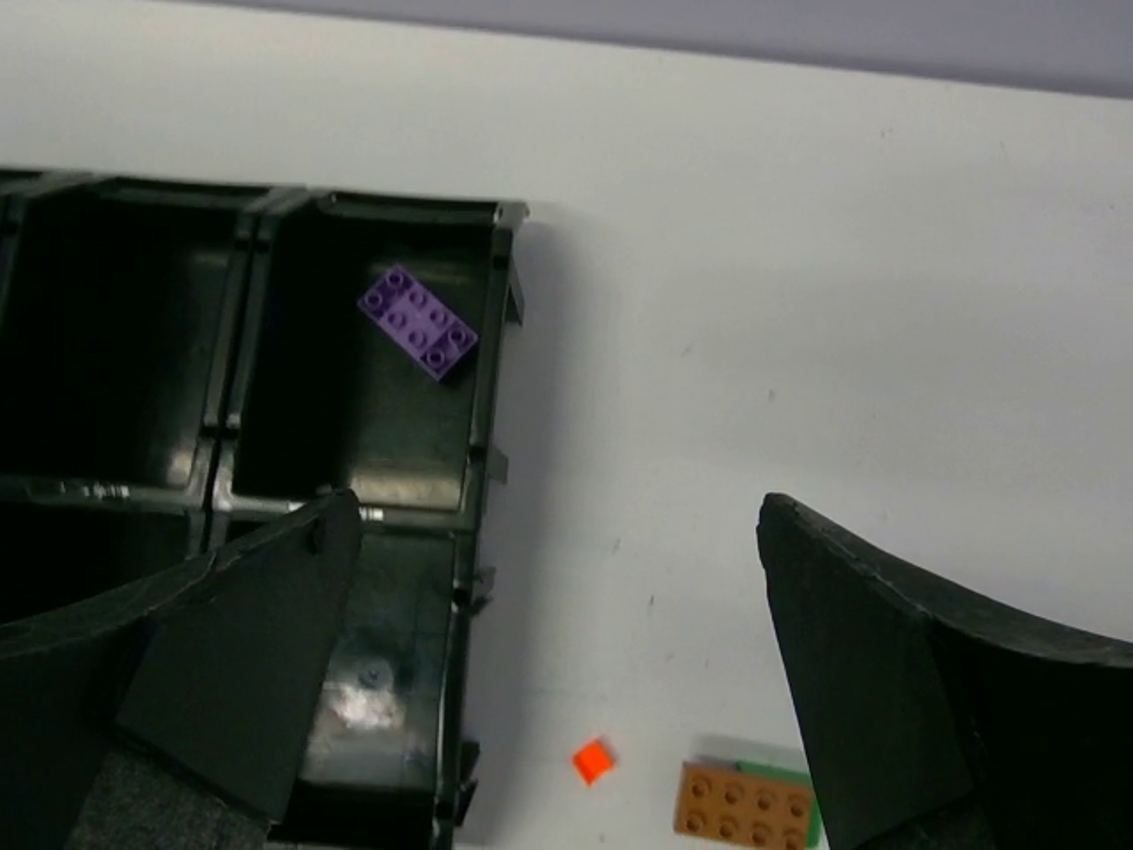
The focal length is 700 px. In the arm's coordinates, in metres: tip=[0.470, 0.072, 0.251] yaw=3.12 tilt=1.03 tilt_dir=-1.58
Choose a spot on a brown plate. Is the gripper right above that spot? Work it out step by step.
Brown plate: pixel (744, 803)
Going straight down, the gripper lands at: (582, 522)
Gap right in the picture ~ 0.080 m
Gap up in the picture ~ -0.136 m
Picture right, in the arm's axes = (cos(yaw), sin(yaw)) = (cos(3.12), sin(3.12)) = (-1.000, 0.022)
Picture up, in the arm's axes = (-sin(yaw), cos(yaw)) = (-0.022, -1.000)
Move = gap right * picture right + gap up * picture up = 0.080 * (-1.000, 0.022) + (-0.136) * (-0.022, -1.000) = (-0.077, 0.138) m
New position = tip + move = (0.470, 0.072) + (-0.077, 0.138) = (0.393, 0.210) m
Distance to move = sqrt((-0.077)**2 + 0.138**2) = 0.158 m
Lined up (within 0.02 m)? 0.158 >= 0.02, so no
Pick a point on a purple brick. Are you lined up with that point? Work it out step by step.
Purple brick: pixel (418, 324)
Going straight down, the gripper lands at: (582, 522)
Gap right in the picture ~ -0.087 m
Gap up in the picture ~ 0.104 m
Picture right, in the arm's axes = (cos(yaw), sin(yaw)) = (cos(3.12), sin(3.12)) = (-1.000, 0.022)
Picture up, in the arm's axes = (-sin(yaw), cos(yaw)) = (-0.022, -1.000)
Move = gap right * picture right + gap up * picture up = -0.087 * (-1.000, 0.022) + 0.104 * (-0.022, -1.000) = (0.085, -0.106) m
New position = tip + move = (0.470, 0.072) + (0.085, -0.106) = (0.555, -0.034) m
Distance to move = sqrt(0.085**2 + (-0.106)**2) = 0.136 m
Lined up (within 0.02 m)? 0.136 >= 0.02, so no
